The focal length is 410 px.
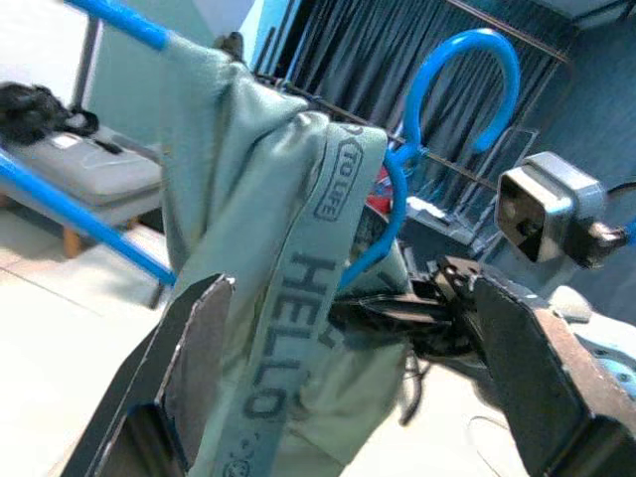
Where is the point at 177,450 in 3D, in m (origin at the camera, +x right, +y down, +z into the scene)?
(-0.027, 0.039, 0.074)

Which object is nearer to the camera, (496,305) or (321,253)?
(496,305)

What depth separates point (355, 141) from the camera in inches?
7.33

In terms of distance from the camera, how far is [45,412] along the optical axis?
0.917 m

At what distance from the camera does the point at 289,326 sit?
200 millimetres

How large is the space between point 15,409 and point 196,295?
43.68 inches

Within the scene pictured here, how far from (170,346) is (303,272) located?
0.121 meters

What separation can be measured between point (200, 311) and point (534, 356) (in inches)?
2.71

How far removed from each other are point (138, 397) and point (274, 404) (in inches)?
6.05

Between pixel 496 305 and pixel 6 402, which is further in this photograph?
pixel 6 402

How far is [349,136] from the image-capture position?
18.5 cm

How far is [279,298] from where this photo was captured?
195 millimetres

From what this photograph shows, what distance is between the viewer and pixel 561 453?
0.070 m

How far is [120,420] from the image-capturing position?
6.4cm

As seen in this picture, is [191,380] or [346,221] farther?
[346,221]

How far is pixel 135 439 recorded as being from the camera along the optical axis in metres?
0.066

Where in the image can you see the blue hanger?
[413, 99]

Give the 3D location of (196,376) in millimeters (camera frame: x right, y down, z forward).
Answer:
(-26, 28, 82)
